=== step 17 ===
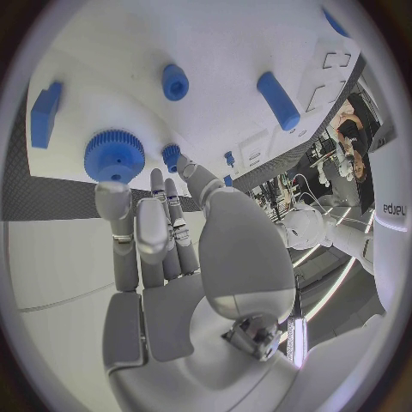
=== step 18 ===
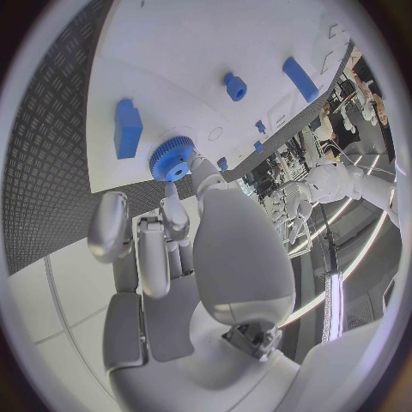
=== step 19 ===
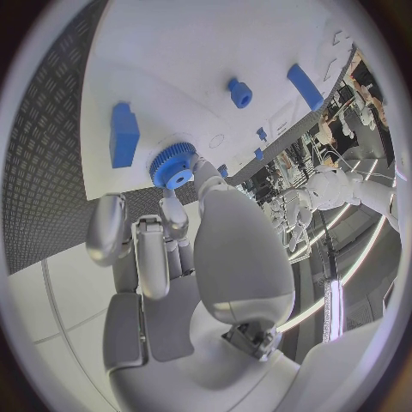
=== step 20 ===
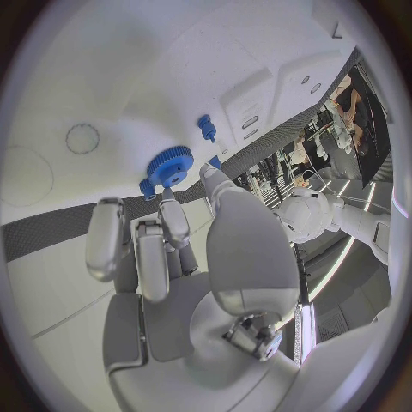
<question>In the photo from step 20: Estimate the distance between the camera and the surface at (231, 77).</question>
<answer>6.5 centimetres</answer>
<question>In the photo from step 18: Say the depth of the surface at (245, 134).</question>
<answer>19.6 centimetres</answer>
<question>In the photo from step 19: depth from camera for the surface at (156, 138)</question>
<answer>8.8 centimetres</answer>
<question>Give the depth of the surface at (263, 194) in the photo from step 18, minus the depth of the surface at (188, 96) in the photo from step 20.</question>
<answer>174.1 centimetres</answer>
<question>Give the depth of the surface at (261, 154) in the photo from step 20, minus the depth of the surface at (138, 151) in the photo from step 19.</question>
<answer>31.7 centimetres</answer>
